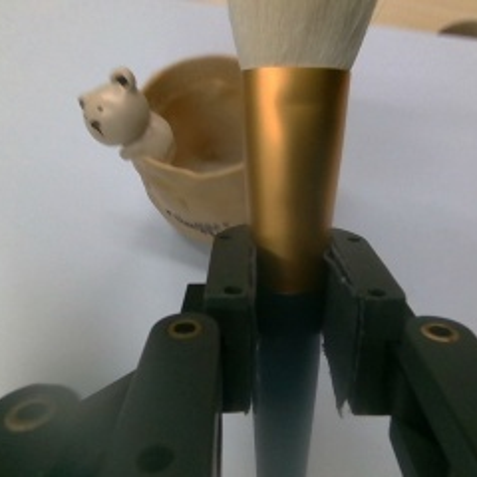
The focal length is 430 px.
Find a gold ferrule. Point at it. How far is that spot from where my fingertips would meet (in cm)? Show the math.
Where the fingertips would meet: pixel (281, 262), depth ≈ 11.2 cm
Gold ferrule: pixel (297, 96), depth ≈ 7.0 cm
Ahead = object depth − fingertip depth = 7.0 − 11.2 = -4.2 cm
Right of the fingertips ≈ -0.1 cm
Down from the fingertips ≈ -3.0 cm
Straight-line distance = √(ahead² + right² + down²) = √((-4.2)² + (-0.1)² + (-3.0)²) = 5.2 cm
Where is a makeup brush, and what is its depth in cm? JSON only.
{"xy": [297, 34], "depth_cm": 6.7}
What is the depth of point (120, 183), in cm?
28.3
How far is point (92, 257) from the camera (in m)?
0.260
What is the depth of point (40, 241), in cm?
27.7
